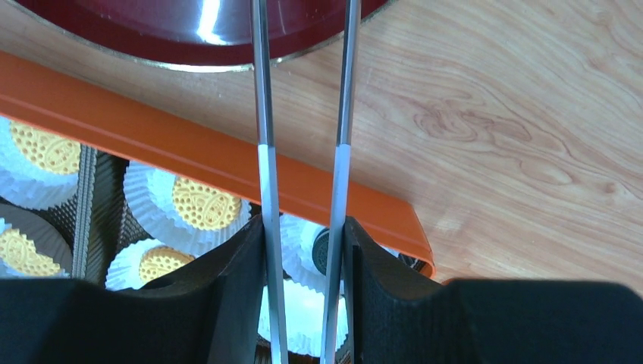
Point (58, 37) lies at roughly 19.0 cm from the camera.
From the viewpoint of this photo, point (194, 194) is 22.3 cm away.
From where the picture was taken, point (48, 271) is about 25.4 cm away.
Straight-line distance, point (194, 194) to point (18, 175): 12.2 cm.
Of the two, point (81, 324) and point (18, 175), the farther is point (18, 175).
